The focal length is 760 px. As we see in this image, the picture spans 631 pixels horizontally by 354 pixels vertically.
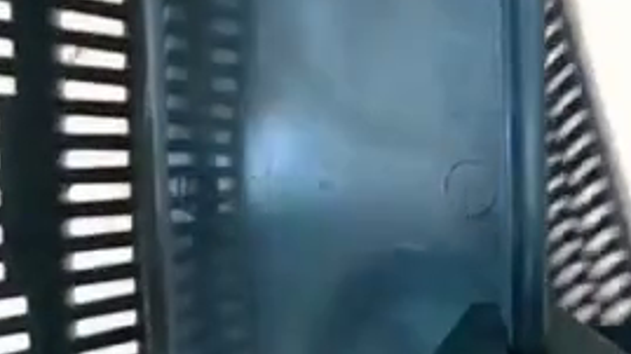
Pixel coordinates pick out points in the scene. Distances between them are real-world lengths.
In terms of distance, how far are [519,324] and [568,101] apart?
18.6cm

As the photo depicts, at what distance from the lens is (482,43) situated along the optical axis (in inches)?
5.86

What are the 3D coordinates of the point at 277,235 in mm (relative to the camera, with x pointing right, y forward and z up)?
(-7, 168, -13)

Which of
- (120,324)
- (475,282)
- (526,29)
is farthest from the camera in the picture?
(120,324)

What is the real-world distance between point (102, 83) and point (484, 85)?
8.2cm

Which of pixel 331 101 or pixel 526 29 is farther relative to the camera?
pixel 331 101

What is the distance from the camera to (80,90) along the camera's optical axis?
0.170 m

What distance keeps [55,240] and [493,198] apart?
88 mm

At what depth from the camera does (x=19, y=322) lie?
0.503 feet

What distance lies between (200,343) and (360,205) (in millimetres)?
49

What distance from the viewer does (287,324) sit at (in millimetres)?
166

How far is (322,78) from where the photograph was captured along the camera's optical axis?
16.4 centimetres

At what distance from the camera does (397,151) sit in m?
0.157

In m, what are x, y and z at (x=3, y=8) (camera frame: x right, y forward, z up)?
(-0.058, 0.156, 0.032)

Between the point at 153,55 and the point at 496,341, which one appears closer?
the point at 496,341

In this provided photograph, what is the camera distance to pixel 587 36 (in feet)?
0.857

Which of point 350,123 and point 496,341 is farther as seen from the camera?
point 350,123

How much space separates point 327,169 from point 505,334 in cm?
8.0

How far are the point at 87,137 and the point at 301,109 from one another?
0.045 meters

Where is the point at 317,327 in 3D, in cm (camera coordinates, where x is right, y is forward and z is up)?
(0.1, 16.3, -3.2)

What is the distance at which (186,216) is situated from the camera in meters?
0.177

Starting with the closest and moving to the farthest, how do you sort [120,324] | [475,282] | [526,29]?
[526,29], [475,282], [120,324]

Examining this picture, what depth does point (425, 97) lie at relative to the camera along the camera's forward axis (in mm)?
154
